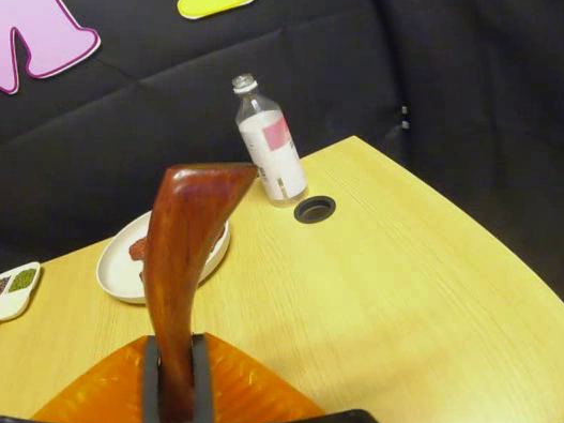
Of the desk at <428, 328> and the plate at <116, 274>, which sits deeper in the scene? the plate
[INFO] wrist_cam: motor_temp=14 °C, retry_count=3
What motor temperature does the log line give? 14 °C
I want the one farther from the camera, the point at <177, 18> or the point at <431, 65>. the point at <431, 65>
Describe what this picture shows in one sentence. A gripper with orange parts and a brown, curved wooden-looking object in front of it is over a light wood table with a bottle, a white dish of reddish-brown food and a small divided tray, against a black cloth backdrop.
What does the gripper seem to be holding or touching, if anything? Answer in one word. Utensil
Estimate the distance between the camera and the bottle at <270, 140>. ~40.4 cm
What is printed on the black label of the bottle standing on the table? The label is white and pink, not black.
